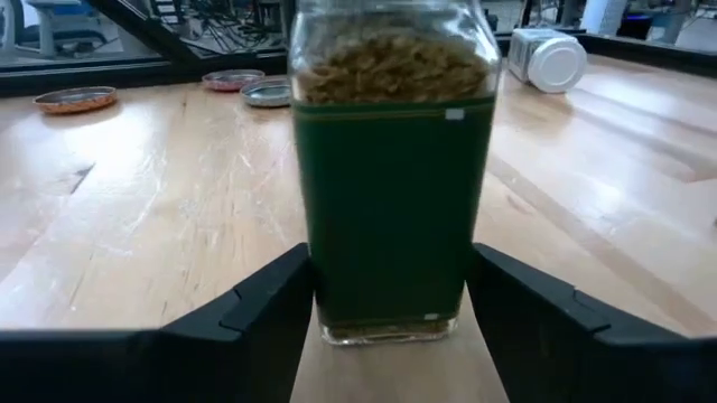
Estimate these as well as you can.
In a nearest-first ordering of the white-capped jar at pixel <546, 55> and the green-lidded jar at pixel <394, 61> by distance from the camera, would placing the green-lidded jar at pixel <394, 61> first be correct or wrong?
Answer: correct
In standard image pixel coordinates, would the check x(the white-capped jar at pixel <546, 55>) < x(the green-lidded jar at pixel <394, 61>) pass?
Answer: no
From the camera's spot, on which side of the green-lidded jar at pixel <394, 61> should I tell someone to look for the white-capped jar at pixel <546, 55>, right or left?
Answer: right
